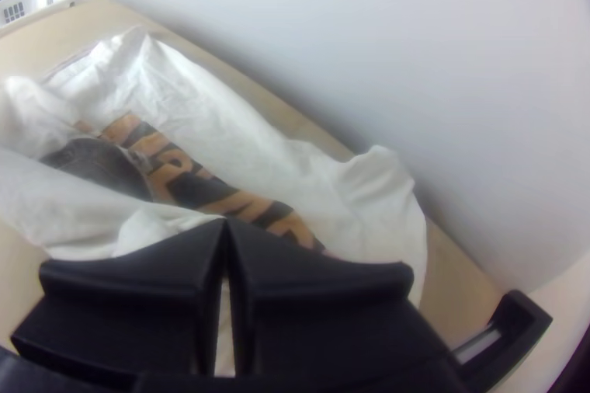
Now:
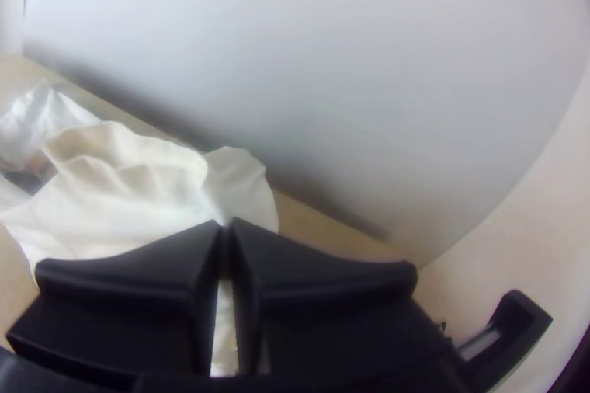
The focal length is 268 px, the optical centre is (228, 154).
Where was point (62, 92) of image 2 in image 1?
[162, 40]
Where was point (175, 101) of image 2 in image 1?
[298, 74]
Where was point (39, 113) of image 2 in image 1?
[129, 63]
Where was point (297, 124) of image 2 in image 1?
[439, 129]
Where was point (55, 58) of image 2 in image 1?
[146, 10]
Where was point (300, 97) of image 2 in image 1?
[449, 98]
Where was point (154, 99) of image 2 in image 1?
[271, 68]
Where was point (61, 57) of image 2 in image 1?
[154, 9]
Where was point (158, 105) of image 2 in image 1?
[275, 76]
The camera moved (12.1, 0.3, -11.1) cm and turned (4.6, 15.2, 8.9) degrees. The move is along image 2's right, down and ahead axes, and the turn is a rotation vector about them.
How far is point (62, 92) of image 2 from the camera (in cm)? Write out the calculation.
In image 1: (162, 40)
Lens distortion: too large to triangulate
Depth: about 51.8 cm
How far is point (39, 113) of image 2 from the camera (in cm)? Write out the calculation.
In image 1: (129, 63)
Lens distortion: too large to triangulate
Depth: about 43.8 cm
